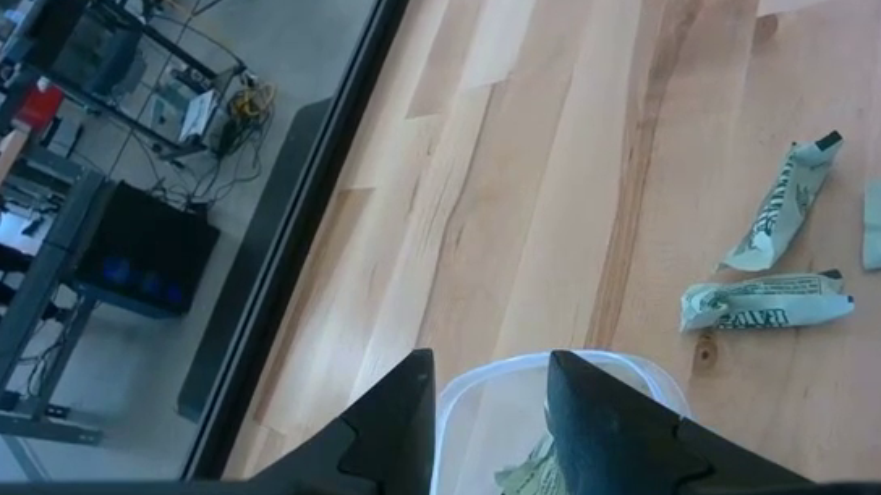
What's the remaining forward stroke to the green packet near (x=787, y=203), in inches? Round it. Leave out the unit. 3
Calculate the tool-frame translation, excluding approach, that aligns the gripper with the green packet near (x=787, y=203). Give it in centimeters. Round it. right 11 and up 2
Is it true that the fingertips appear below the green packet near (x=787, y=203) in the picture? yes
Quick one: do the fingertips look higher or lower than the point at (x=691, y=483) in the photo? higher
